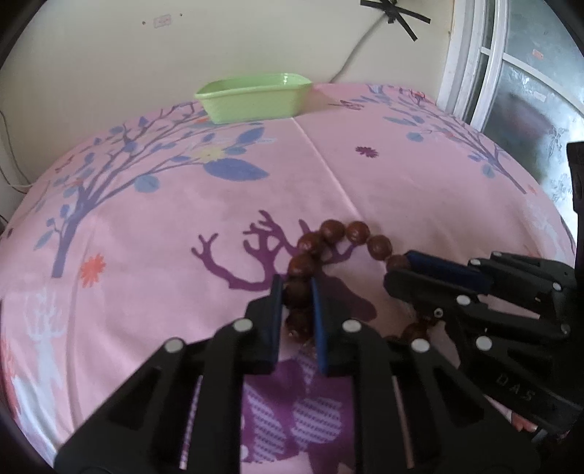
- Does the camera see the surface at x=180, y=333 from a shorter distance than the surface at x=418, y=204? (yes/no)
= Yes.
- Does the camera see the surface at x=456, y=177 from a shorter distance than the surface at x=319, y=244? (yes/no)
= No.
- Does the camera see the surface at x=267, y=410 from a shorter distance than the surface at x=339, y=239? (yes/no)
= Yes.
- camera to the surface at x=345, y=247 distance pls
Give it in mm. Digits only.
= 148
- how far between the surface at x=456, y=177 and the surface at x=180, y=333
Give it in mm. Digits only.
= 307
